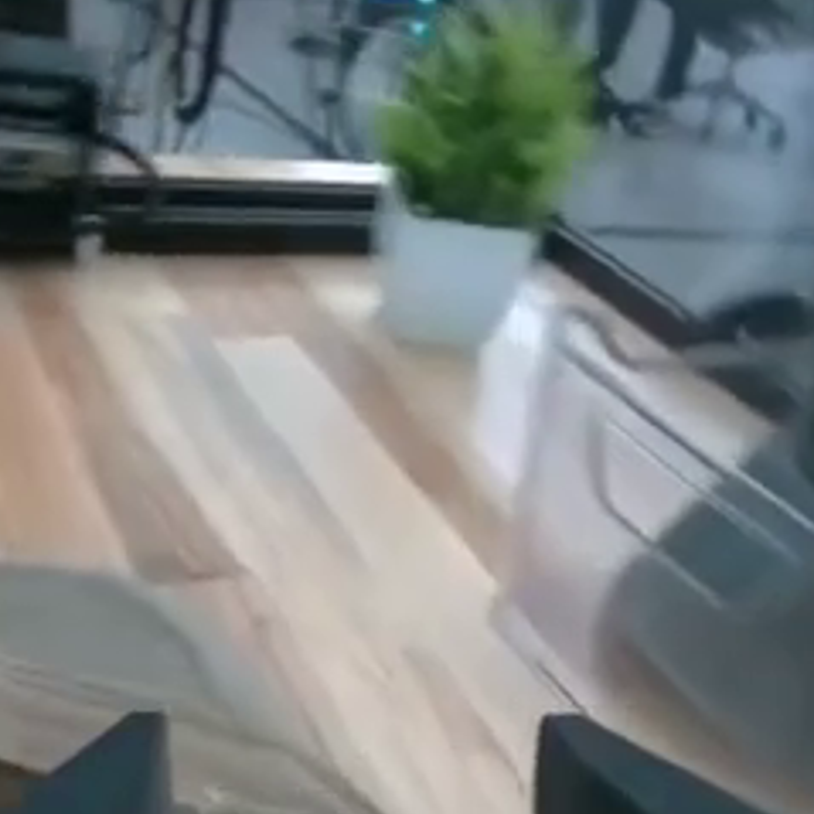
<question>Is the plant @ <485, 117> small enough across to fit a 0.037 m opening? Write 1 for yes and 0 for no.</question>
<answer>0</answer>
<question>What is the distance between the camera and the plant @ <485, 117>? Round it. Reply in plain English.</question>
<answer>0.50 m, roughly.</answer>
